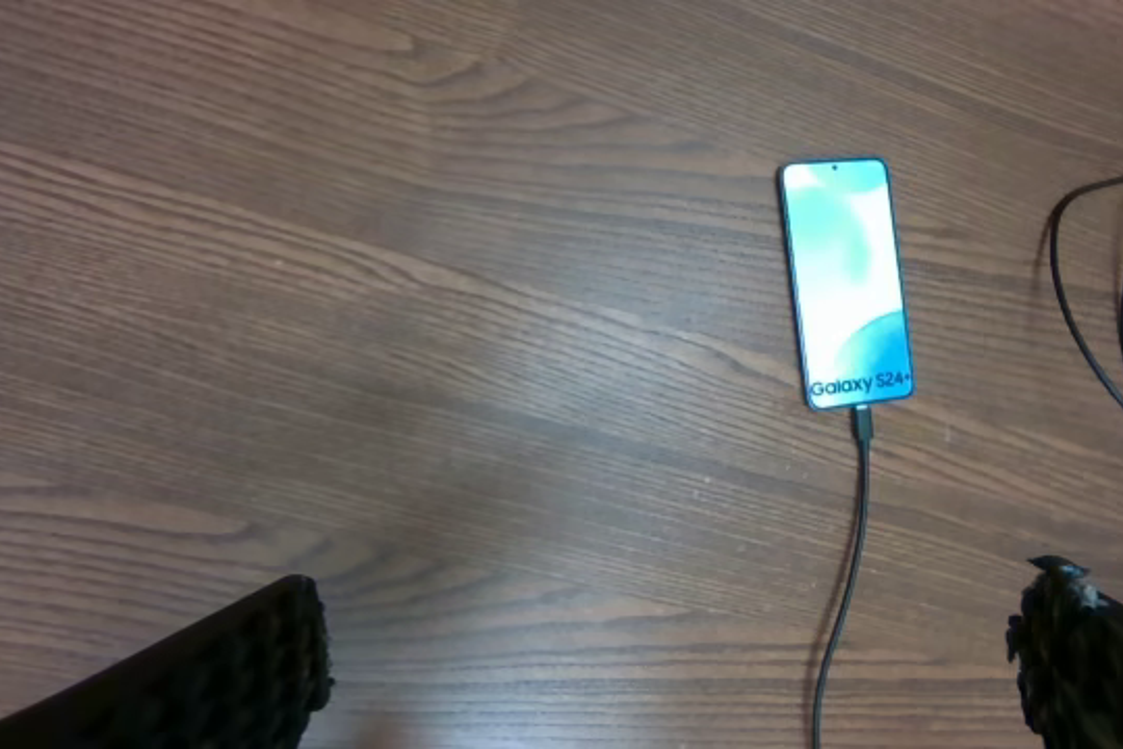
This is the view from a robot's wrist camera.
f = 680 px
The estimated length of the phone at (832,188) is 15.5cm.
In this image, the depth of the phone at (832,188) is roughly 42.9cm.
